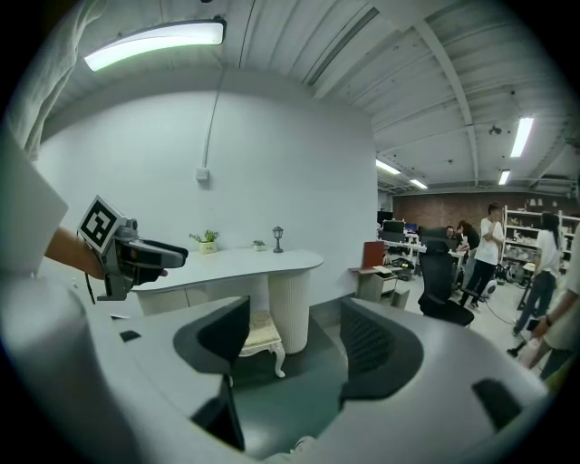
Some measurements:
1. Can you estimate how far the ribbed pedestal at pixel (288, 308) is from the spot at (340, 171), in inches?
56.3in
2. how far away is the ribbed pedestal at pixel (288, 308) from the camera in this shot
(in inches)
31.3in
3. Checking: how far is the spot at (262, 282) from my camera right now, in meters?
1.225m
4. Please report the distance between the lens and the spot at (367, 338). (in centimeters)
6.2cm
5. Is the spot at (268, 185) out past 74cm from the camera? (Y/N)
Y
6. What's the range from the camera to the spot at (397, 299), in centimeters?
144.7cm
